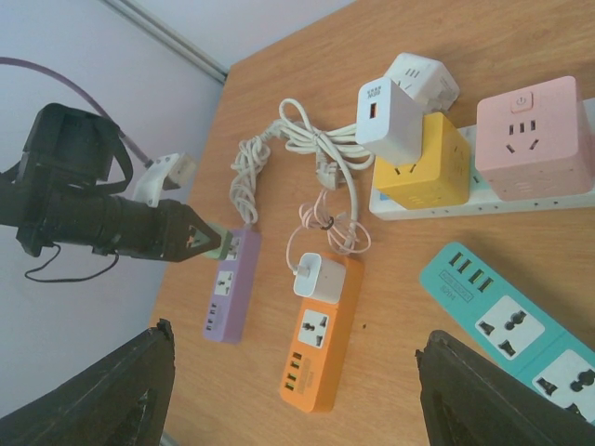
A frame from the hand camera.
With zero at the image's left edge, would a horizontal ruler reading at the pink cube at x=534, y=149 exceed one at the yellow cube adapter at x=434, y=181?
yes

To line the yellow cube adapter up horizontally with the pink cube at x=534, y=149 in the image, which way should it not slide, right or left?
left

